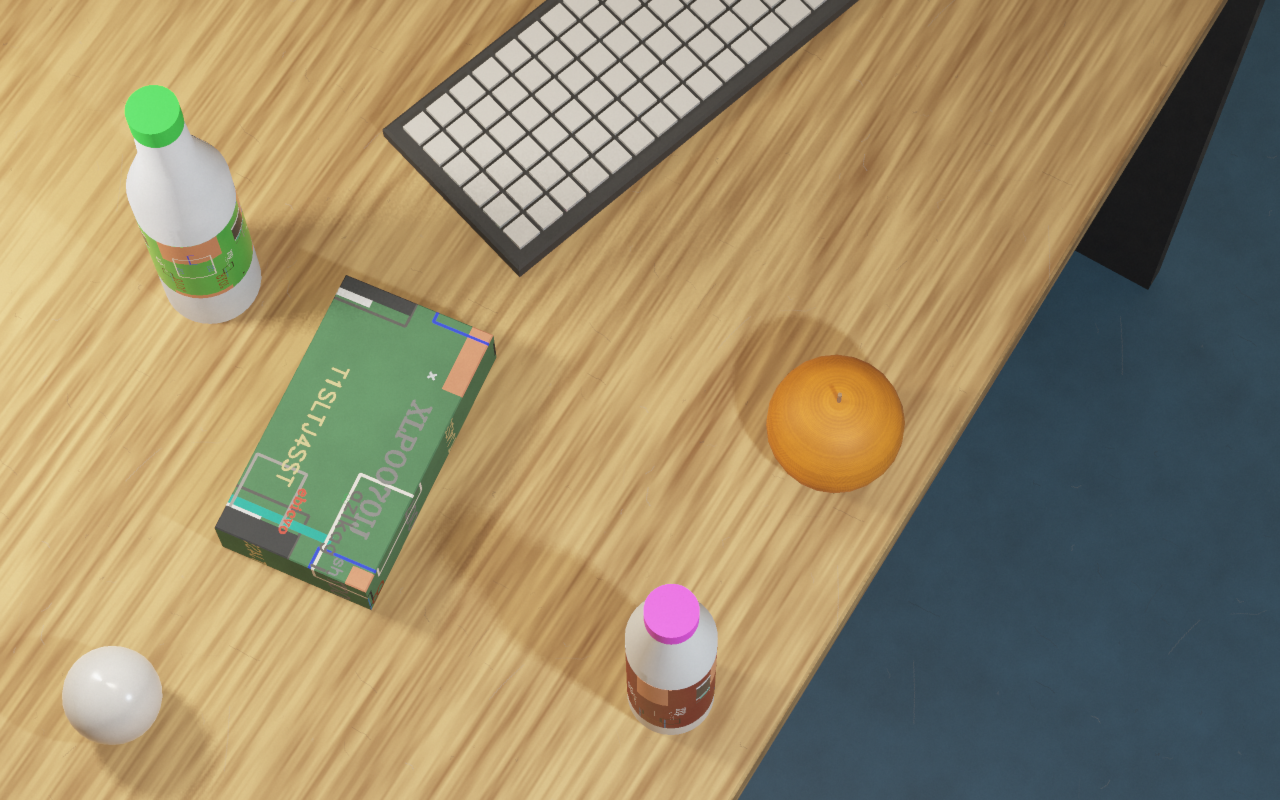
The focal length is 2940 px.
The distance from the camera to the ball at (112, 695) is 166 cm.
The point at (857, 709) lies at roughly 235 cm from the camera.
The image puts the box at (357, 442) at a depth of 174 cm.
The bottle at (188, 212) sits 167 cm from the camera.
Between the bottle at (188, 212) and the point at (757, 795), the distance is 85 cm.
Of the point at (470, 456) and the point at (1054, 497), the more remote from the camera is the point at (1054, 497).
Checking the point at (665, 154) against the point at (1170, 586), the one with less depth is the point at (665, 154).
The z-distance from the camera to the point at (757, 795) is 232 cm.
